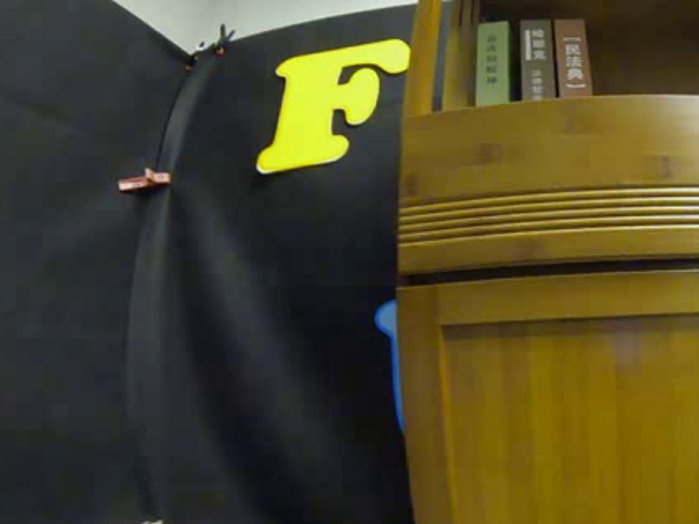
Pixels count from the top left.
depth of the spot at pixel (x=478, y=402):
332 mm
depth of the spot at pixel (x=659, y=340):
283 mm
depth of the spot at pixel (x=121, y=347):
920 mm
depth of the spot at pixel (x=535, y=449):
308 mm
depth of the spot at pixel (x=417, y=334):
357 mm
